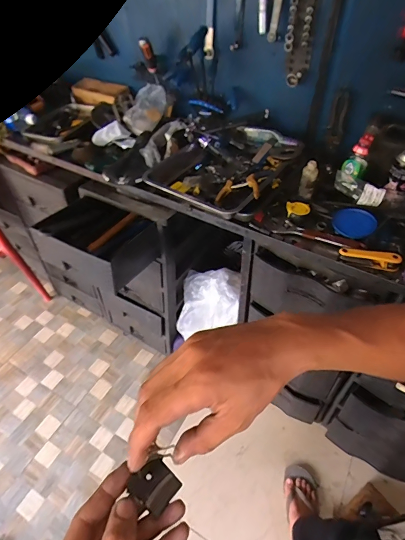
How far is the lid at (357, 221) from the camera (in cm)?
87.8
